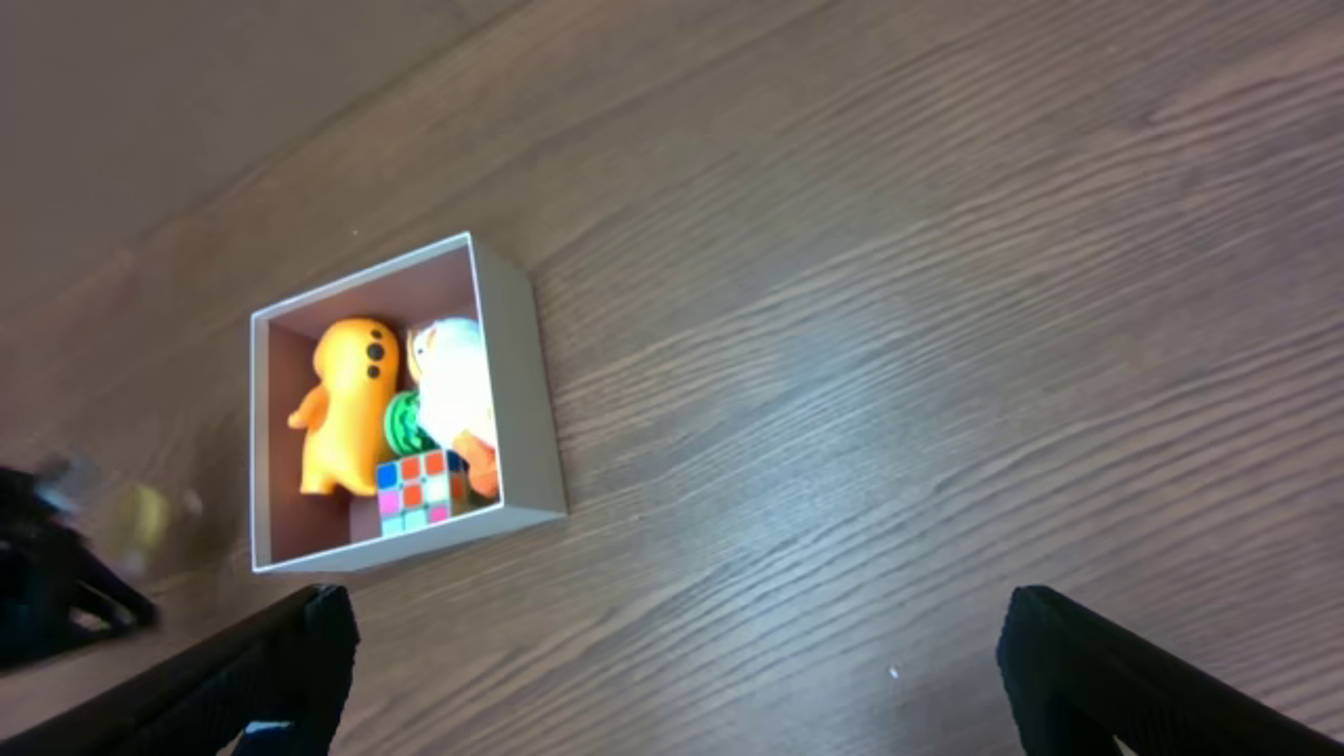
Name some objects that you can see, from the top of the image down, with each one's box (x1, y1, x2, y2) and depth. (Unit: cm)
1. gray box: [250, 233, 567, 573], 48.3 cm
2. white plush toy: [410, 317, 498, 449], 47.0 cm
3. yellow plush toy: [288, 319, 399, 496], 51.0 cm
4. colorful puzzle cube: [378, 449, 470, 536], 46.4 cm

